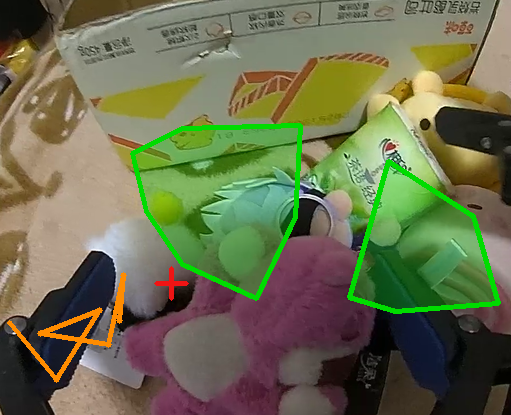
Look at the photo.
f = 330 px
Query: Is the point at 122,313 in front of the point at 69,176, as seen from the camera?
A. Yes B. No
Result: A
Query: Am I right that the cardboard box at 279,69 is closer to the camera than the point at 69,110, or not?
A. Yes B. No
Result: A
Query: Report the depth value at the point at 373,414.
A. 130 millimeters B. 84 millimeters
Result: A
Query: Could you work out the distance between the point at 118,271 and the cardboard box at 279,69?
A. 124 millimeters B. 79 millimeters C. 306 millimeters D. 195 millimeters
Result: A
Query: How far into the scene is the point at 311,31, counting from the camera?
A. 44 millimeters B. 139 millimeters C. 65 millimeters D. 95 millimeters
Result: B
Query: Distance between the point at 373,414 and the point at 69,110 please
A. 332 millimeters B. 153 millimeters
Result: A
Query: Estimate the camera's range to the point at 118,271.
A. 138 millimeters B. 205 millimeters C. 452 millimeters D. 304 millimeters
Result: A
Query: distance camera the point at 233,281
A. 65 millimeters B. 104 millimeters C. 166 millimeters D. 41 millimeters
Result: B
